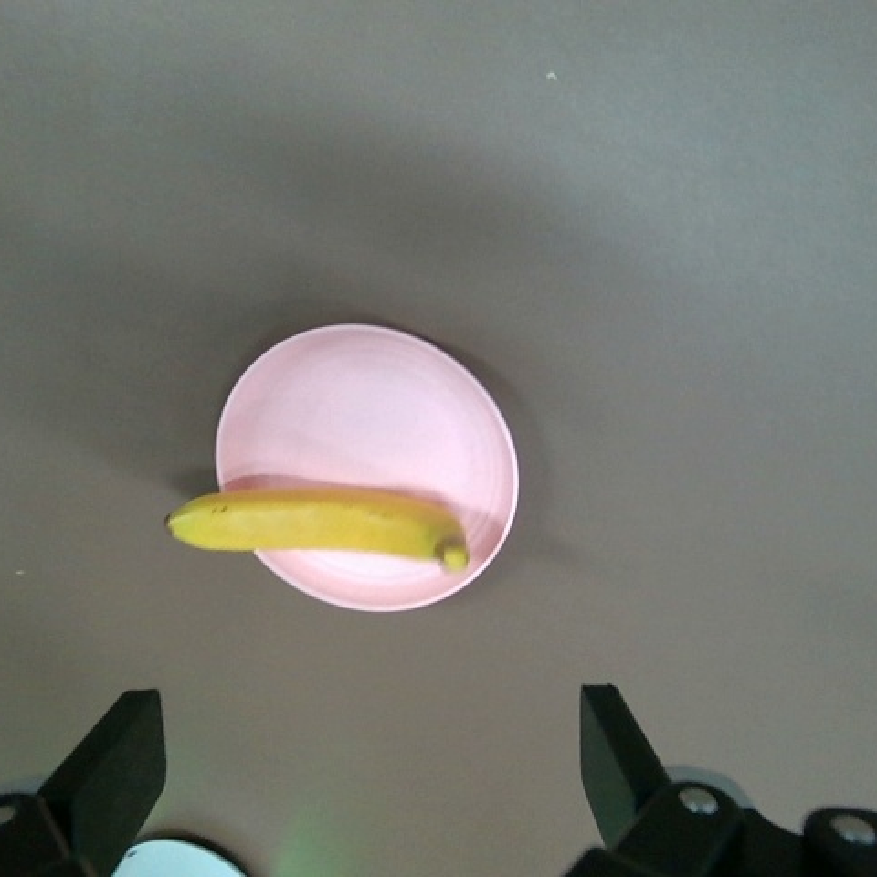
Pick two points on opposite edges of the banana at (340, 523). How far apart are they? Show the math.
True span ≈ 17.6 cm
Edge pixels: (180, 509), (462, 534)
Span in the image = √((462 - 180)² + (534 - 509)²) = 283 px
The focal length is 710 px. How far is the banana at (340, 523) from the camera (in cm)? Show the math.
Distance = focal length · true span / span in the image = 710 · 17.6 / 283 = 44.2 cm
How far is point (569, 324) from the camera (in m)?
0.41
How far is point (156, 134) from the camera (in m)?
0.42
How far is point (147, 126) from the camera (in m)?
0.42
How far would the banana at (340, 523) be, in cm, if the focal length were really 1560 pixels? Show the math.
Distance = focal length · true span / span in the image = 1560 · 17.6 / 283 = 97.0 cm
